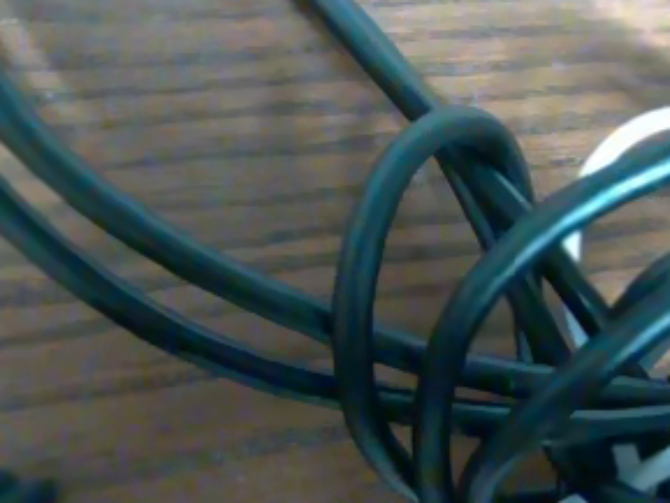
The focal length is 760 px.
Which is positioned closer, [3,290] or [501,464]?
[501,464]

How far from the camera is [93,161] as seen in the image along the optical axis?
118 mm

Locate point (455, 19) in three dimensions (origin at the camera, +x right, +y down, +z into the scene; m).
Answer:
(0.022, -0.043, 0.138)

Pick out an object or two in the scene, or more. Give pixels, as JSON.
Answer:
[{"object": "long thin black rubber-jacketed cable", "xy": [346, 22]}]

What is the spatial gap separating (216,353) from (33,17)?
0.061 meters

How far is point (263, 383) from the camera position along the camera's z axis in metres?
0.110

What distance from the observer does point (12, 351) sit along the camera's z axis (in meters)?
0.109

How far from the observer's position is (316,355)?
118mm

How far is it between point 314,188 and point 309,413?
0.119ft

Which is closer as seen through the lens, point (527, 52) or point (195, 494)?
point (195, 494)

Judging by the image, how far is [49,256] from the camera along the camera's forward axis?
0.108m

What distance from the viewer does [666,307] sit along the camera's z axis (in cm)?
7.8

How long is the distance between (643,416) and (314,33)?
0.269 feet

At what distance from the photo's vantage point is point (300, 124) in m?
0.127

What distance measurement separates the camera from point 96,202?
0.108 metres

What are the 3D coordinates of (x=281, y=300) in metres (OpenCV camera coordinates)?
(-0.008, 0.007, 0.111)
